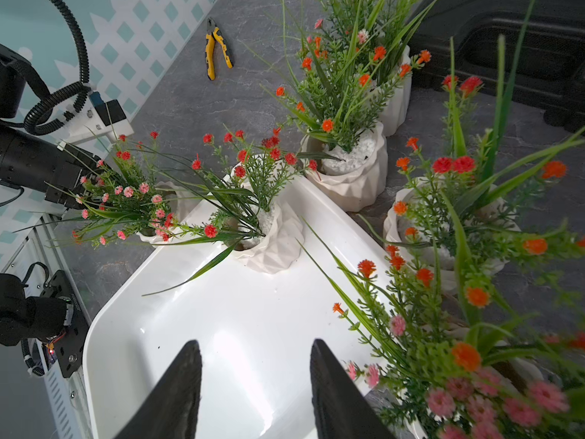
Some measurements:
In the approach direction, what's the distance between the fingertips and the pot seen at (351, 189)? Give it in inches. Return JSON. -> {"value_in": 7.3}
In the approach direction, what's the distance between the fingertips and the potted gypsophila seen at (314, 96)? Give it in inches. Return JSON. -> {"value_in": 7.0}
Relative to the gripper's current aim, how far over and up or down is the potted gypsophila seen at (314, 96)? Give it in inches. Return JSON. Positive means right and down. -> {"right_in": 1.9, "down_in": -3.0}
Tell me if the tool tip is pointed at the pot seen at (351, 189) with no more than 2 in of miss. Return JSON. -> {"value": false}
